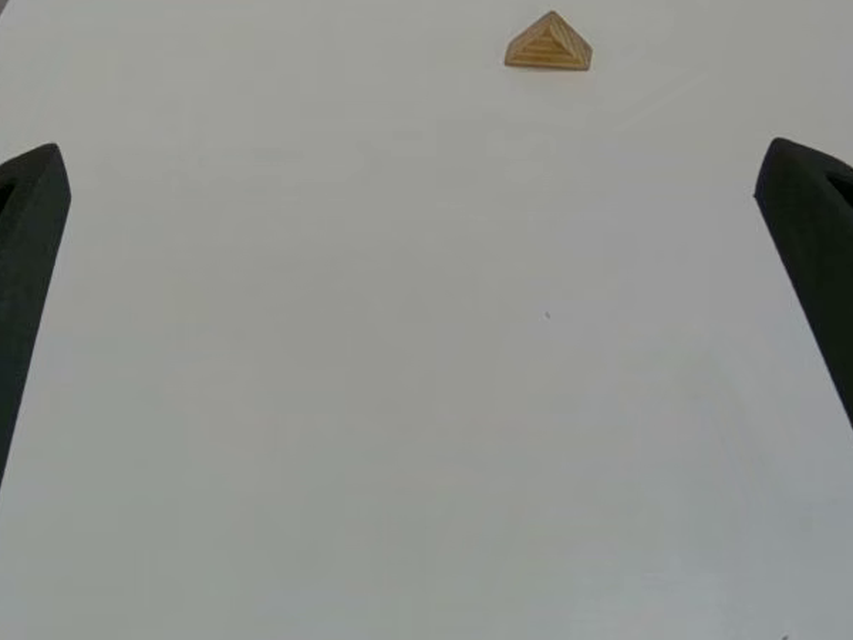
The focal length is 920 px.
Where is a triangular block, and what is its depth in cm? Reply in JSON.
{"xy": [549, 40], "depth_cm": 51.7}
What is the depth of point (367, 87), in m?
0.526
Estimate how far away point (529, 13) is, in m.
0.572
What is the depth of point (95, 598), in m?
0.306
